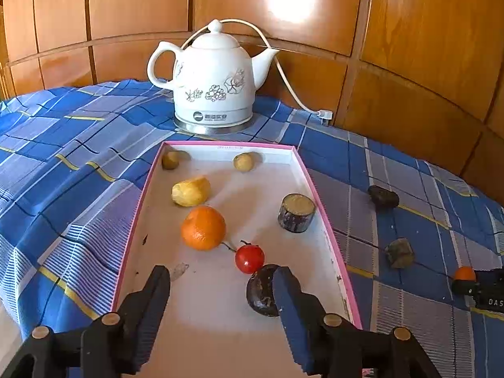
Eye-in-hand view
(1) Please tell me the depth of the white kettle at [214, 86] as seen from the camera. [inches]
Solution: 14.4
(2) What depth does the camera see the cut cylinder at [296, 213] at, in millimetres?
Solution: 246
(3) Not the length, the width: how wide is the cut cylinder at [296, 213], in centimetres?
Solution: 3.6
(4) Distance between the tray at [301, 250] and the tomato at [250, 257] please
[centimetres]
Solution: 6.8
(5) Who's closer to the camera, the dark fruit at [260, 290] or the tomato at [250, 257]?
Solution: dark fruit
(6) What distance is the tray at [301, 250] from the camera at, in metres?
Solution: 0.245
